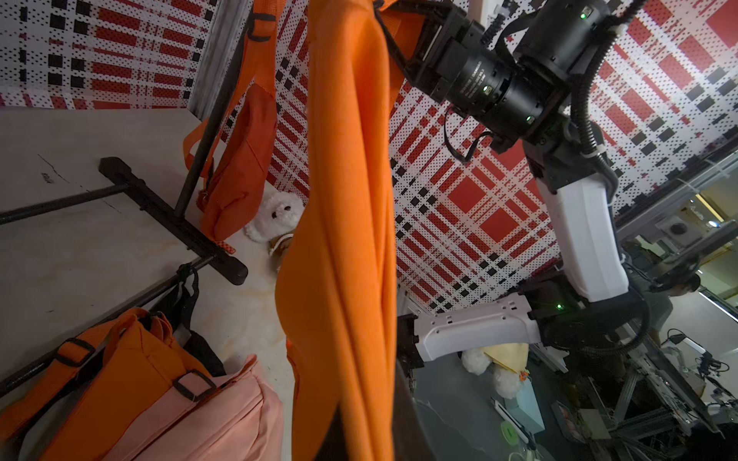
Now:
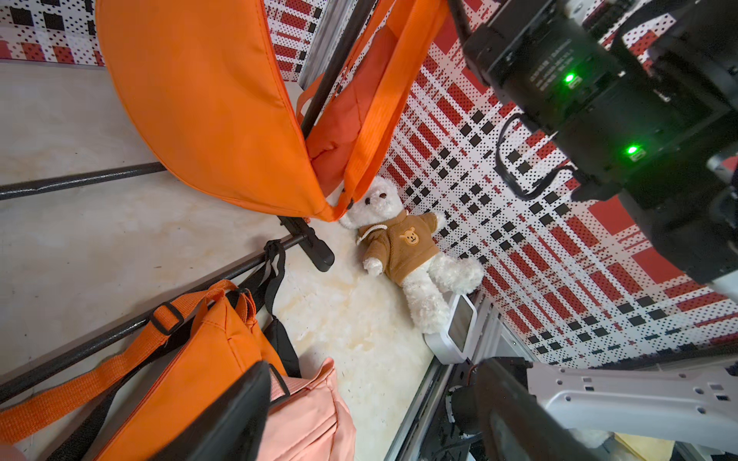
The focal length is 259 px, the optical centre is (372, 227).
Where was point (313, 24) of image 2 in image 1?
[196, 54]
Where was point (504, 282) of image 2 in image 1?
[404, 264]
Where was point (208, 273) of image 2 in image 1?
[114, 306]
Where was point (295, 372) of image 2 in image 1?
[220, 373]
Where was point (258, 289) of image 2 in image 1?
[173, 310]
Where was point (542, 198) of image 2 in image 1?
[417, 193]
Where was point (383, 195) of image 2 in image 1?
[287, 207]
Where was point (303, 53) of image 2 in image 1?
[190, 80]
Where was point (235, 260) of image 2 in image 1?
[142, 289]
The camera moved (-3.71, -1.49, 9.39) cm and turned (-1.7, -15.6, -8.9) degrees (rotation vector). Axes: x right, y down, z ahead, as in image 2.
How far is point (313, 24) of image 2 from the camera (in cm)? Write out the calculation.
In image 1: (196, 54)
Lens distortion: small, but non-square pixels can throw off triangulation
Depth ≈ 64.4 cm
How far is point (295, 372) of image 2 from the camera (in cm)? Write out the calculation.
In image 1: (220, 373)
Lens distortion: small, but non-square pixels can throw off triangulation
Depth ≈ 32.4 cm
